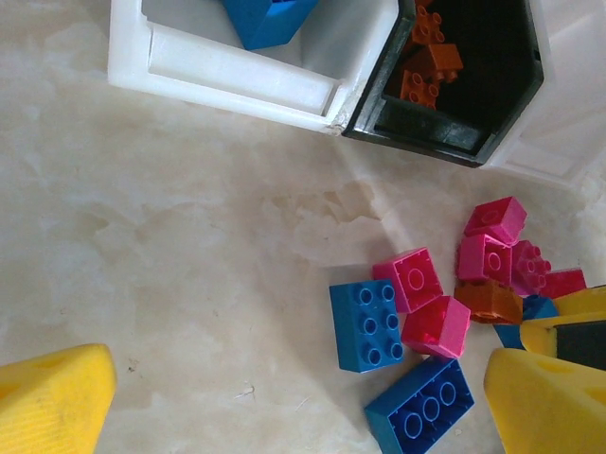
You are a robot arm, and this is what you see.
Sweeping your gaze from the left side of the picture, which of the blue brick near (263, 23) or the blue lego near (369, 344) would you notice earlier?
a: the blue lego
b: the blue brick
b
Which direction in the picture, right or left, would the pink lego near (411, 271) travel if it were pushed directly toward the gripper?
a: left
b: right
a
If the orange lego near (493, 303) were turned to face the blue lego near (369, 344), would it be facing to the left or right in the photo?
a: left
b: right
a
If the blue brick near (263, 23) rolls and bumps the orange lego near (493, 303), does the orange lego near (493, 303) get pushed left or right as the camera sees it?
a: left
b: right
b
